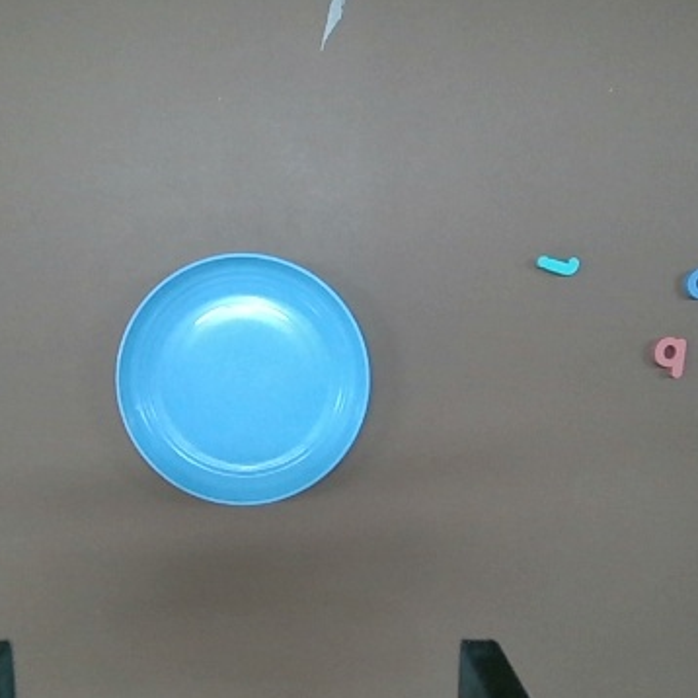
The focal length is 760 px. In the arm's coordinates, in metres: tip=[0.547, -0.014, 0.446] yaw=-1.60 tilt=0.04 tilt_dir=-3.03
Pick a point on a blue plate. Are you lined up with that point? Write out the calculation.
Blue plate: at (244, 377)
Spot straight below the gripper: (271, 376)
Error right in the picture ~ -0.021 m
Error up in the picture ~ 0.000 m
Picture right, in the arm's axes = (cos(yaw), sin(yaw)) = (cos(-1.60), sin(-1.60)) = (-0.029, -1.000)
Picture up, in the arm's axes = (-sin(yaw), cos(yaw)) = (1.000, -0.029)
Move = error right * picture right + error up * picture up = -0.021 * (-0.029, -1.000) + 0.000 * (1.000, -0.029) = (0.001, 0.021) m
Goal = tip + move = (0.547, -0.014) + (0.001, 0.021) = (0.548, 0.007) m
Length of the move = sqrt(0.001**2 + 0.021**2) = 0.021 m
Lined up (within 0.02 m)? 0.021 >= 0.02, so no
